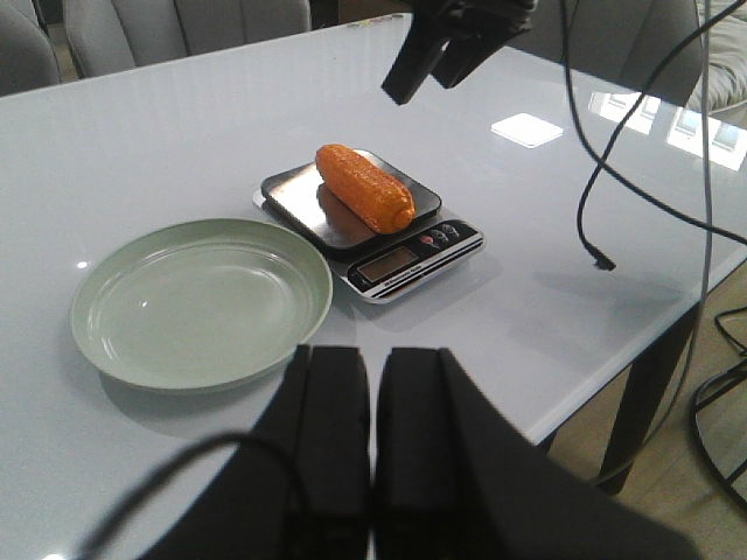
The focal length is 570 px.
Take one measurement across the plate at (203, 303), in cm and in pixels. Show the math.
Actual size ~ 19.2 cm
Opposite edges: (72, 318), (331, 292)
Size in pixels = sqrt((331 - 72)**2 + (318 - 292)**2) = 260 px
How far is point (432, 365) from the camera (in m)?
0.105
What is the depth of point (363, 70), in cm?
92.1
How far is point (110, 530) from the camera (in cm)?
33.5
